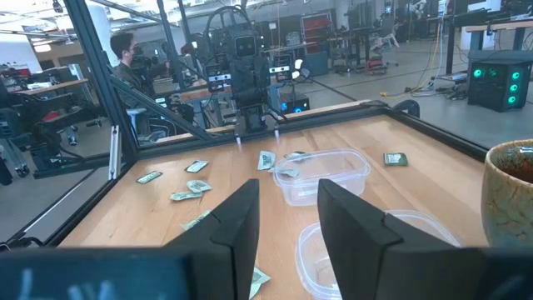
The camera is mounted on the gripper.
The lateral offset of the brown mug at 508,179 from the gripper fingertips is 18.0 cm to the right.
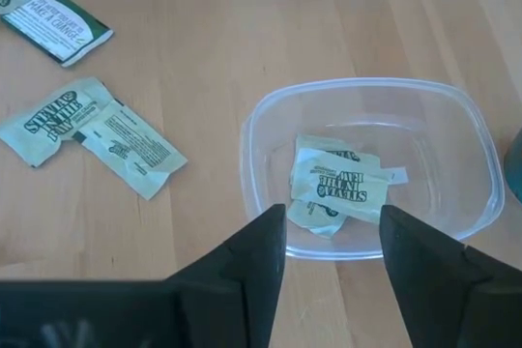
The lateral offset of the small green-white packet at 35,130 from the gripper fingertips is 16.8 cm to the left.
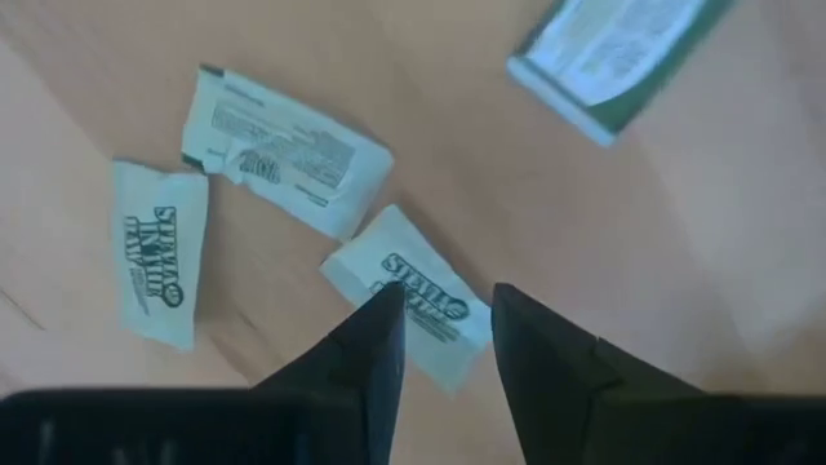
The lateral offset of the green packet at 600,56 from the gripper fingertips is 4.1 cm to the right.
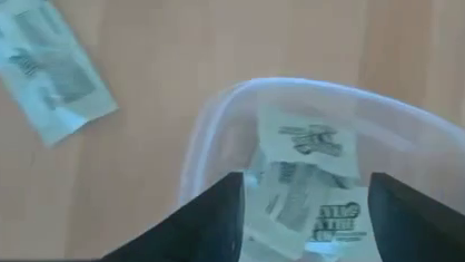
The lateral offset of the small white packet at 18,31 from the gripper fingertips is 11.8 cm to the left.
